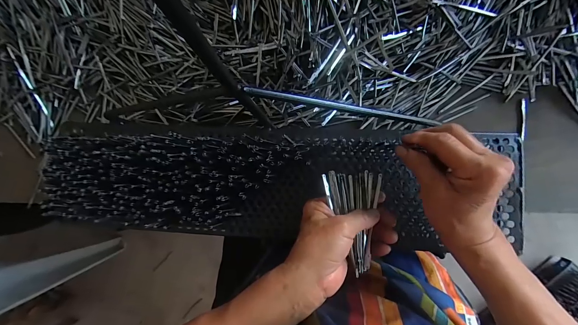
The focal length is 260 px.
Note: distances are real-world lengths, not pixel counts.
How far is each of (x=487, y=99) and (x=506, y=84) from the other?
0.029 m

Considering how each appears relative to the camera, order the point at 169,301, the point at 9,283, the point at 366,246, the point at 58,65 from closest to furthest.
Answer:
the point at 366,246 → the point at 58,65 → the point at 9,283 → the point at 169,301

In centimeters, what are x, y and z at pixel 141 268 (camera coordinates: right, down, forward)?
(-57.4, 41.2, 102.3)

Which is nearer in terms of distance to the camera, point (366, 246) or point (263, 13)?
point (366, 246)

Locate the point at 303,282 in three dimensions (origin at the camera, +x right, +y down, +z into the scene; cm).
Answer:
(1.3, 11.0, 24.0)

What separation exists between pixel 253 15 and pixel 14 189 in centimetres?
67.7

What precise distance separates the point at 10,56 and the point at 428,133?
632 mm

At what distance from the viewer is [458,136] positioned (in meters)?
0.241

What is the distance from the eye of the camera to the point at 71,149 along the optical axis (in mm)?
334

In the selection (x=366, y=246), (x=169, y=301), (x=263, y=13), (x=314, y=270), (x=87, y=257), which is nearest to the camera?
(x=314, y=270)

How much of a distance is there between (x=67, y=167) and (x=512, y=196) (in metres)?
0.545

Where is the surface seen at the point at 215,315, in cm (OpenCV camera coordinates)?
(-7.2, 15.0, 25.6)

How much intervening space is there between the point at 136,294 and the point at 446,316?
1086 mm

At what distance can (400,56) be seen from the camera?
0.393 metres

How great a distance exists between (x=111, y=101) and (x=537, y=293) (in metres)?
0.605

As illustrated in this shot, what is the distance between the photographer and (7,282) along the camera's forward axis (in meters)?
0.657

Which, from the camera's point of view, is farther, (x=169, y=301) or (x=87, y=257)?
(x=169, y=301)

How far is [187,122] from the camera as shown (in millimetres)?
416

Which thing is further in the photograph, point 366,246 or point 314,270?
point 366,246

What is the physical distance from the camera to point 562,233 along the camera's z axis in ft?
2.776

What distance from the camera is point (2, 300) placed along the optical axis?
63.8cm

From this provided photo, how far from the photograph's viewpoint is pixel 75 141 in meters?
0.340

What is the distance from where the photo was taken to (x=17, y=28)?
427 millimetres
